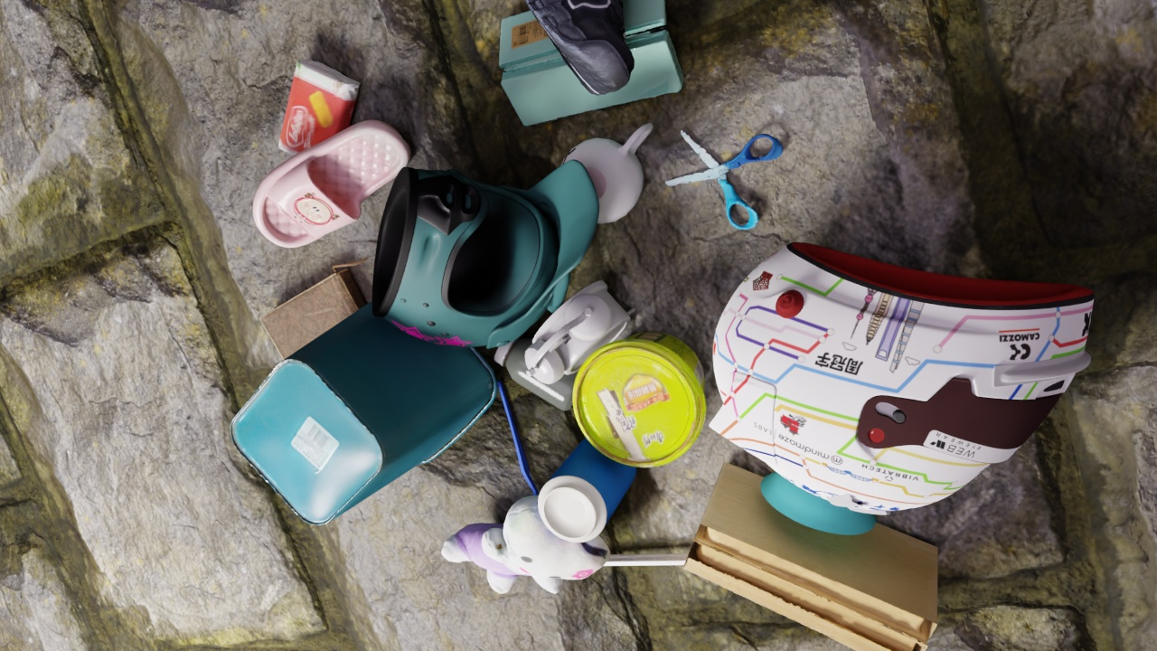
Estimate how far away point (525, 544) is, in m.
0.974
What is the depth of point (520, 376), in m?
0.952
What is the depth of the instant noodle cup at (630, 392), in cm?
92.5
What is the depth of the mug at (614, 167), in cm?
88.2
